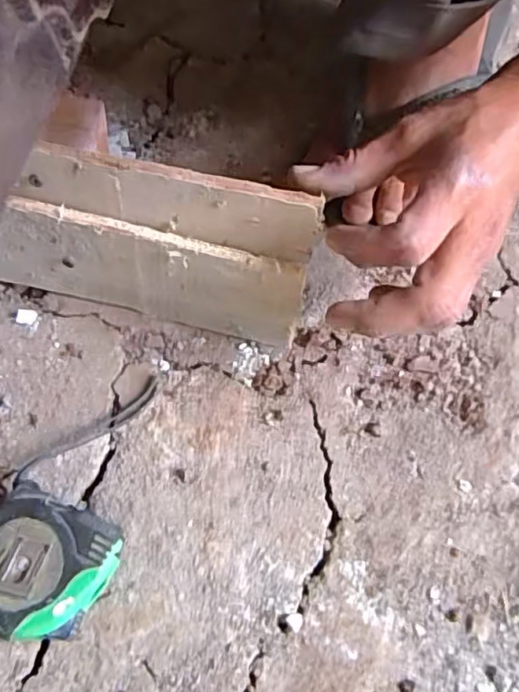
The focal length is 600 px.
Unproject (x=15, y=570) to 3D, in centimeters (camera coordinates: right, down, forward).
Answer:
(-11.9, 10.9, 28.2)

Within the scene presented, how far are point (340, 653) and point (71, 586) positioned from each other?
146 mm

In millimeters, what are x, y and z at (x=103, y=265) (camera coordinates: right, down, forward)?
(-95, -48, 362)

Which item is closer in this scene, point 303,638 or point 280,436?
point 303,638

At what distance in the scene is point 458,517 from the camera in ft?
1.192

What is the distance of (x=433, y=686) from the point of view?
0.324 meters

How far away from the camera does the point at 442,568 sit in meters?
0.351

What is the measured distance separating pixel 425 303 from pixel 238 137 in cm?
27.3

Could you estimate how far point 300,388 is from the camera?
1.288ft

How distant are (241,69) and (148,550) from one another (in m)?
0.422

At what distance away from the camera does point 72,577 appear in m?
0.287

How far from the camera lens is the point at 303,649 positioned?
318 millimetres

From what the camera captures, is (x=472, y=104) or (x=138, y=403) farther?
(x=138, y=403)

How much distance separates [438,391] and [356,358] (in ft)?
0.184

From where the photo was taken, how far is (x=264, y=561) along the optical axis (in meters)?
0.336

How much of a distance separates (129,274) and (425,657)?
0.274m

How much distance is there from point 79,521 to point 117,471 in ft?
0.166

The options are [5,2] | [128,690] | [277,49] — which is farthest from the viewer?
[277,49]

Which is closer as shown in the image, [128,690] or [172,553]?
[128,690]

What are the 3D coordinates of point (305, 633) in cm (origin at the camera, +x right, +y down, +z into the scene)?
(2.5, 15.6, 32.3)

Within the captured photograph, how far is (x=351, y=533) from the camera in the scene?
351 millimetres

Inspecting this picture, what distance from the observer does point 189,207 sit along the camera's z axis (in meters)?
0.321

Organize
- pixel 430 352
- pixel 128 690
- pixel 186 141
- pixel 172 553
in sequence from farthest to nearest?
1. pixel 186 141
2. pixel 430 352
3. pixel 172 553
4. pixel 128 690
